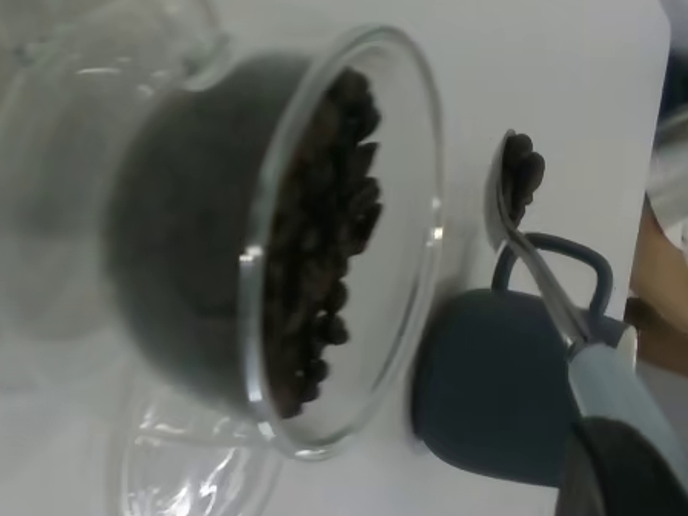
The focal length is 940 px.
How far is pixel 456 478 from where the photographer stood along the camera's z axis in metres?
0.55

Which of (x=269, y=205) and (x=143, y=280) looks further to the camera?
(x=143, y=280)

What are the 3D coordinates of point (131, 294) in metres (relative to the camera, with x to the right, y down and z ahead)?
(-0.044, 0.007, 0.192)

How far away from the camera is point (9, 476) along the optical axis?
23.2 centimetres

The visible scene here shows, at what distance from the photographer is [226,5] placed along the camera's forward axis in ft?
0.93

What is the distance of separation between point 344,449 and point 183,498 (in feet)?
0.38

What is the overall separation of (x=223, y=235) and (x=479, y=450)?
295mm

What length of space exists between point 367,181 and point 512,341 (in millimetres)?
235

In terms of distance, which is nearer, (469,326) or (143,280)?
(143,280)

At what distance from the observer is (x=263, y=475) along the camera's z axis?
345mm

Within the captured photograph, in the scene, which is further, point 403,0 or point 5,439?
point 403,0

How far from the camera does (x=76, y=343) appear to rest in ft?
0.80

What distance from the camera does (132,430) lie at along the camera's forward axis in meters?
0.27

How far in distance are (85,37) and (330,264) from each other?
8.6 cm

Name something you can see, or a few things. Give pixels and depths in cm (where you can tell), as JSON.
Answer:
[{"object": "spoon", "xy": [541, 271]}, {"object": "coffee cup", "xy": [326, 234], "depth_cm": 20.8}, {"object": "grey cup", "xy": [495, 378], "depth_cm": 43.4}]

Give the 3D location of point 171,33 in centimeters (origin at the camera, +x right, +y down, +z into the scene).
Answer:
(-4.8, -6.3, 26.2)

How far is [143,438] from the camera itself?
0.908 feet

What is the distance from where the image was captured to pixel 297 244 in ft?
0.65
